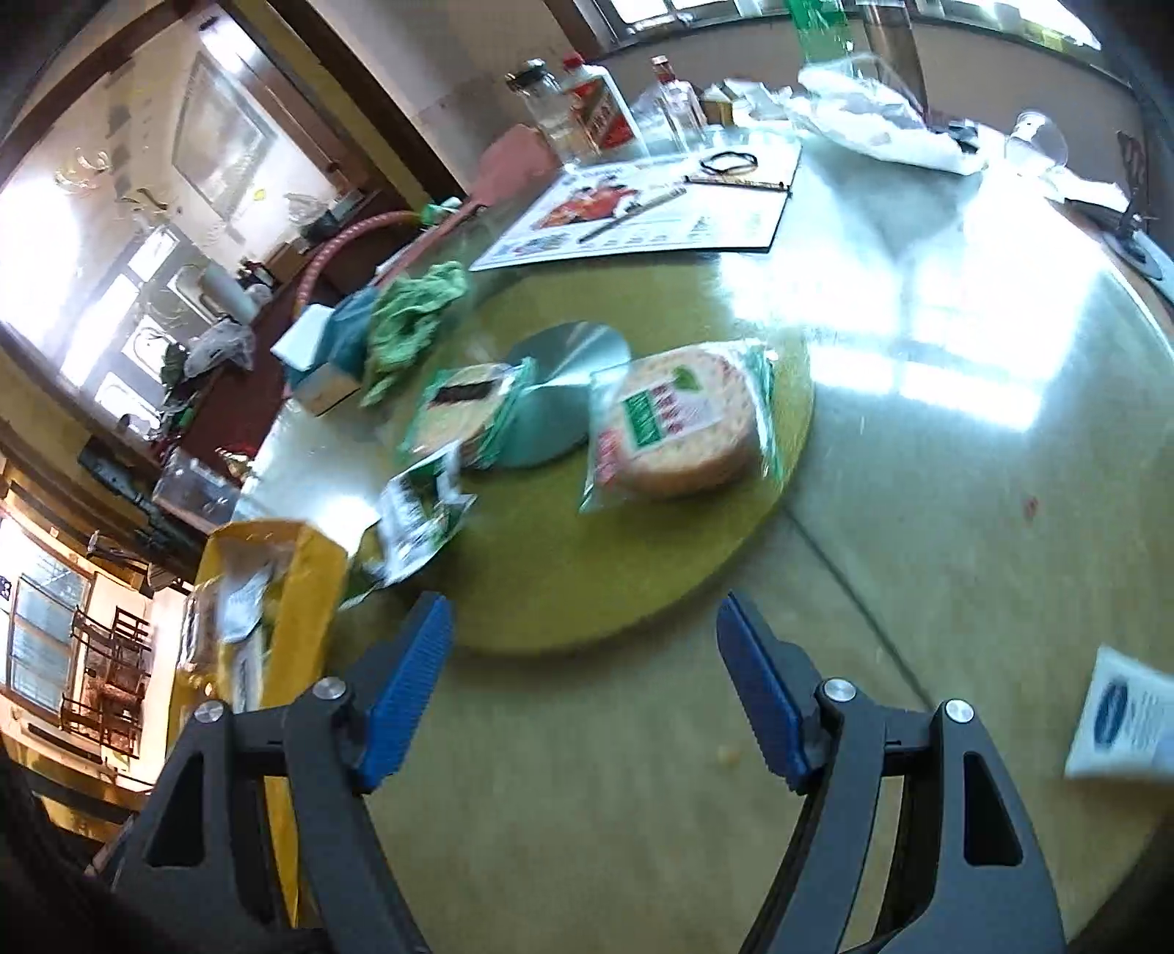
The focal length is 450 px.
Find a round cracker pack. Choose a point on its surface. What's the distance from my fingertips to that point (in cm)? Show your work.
Where the fingertips would meet: pixel (586, 609), depth ≈ 12.9 cm
Round cracker pack: pixel (682, 422), depth ≈ 19.8 cm
Ahead = object depth − fingertip depth = 19.8 − 12.9 = 6.9 cm
Right of the fingertips ≈ 4.3 cm
Down from the fingertips ≈ -6.4 cm
Straight-line distance = √(ahead² + right² + down²) = √(6.9² + 4.3² + (-6.4)²) = 10.3 cm
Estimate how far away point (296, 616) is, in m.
0.228
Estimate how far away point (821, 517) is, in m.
0.186
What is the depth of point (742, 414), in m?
0.186
